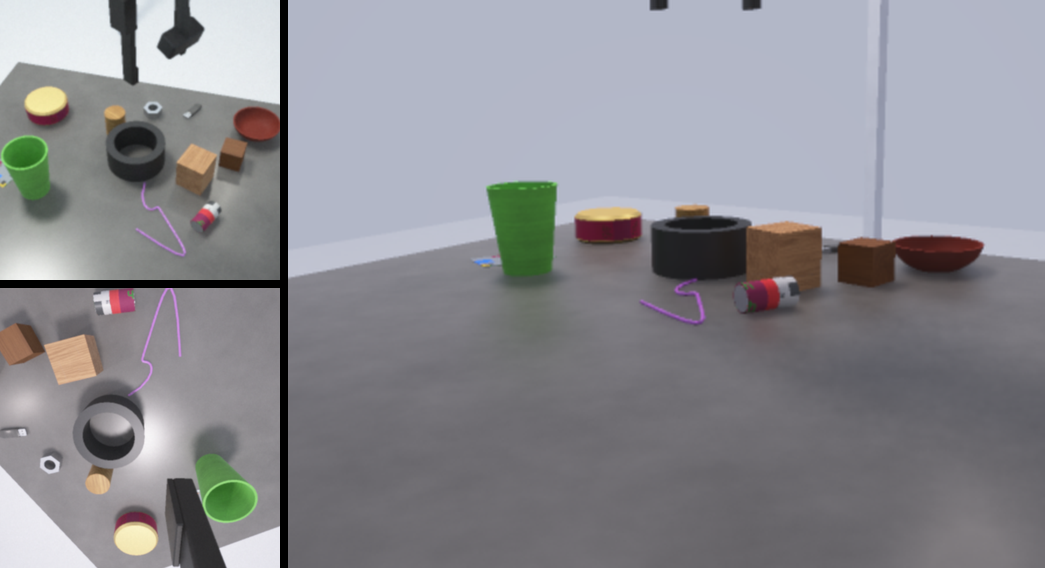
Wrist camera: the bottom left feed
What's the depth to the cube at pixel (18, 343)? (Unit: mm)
around 269 mm

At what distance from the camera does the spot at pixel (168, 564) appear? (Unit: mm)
around 473 mm

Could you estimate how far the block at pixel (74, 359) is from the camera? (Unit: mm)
around 258 mm

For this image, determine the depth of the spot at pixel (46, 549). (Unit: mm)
around 1474 mm

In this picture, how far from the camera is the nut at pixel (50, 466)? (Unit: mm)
around 372 mm

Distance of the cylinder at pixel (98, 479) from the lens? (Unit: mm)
around 326 mm

